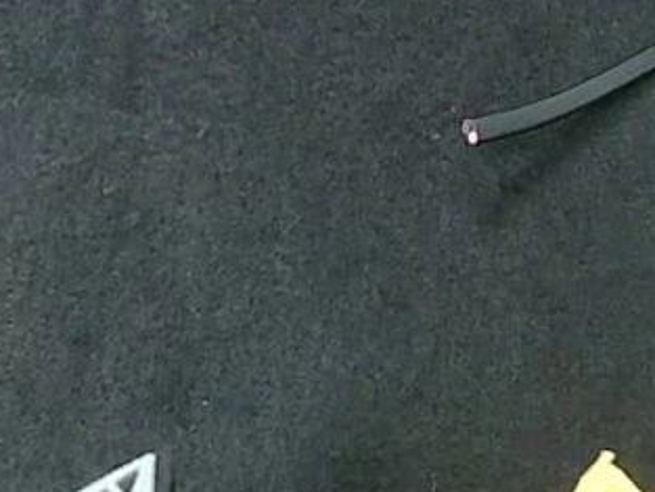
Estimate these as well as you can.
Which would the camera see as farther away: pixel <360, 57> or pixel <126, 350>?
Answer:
Pixel <360, 57>.
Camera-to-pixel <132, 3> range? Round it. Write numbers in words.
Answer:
Twenty centimetres.
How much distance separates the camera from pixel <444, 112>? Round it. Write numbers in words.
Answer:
Twenty centimetres.
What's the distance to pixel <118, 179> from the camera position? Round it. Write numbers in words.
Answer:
Eighteen centimetres.
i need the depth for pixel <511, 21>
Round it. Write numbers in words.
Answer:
Twenty-one centimetres.
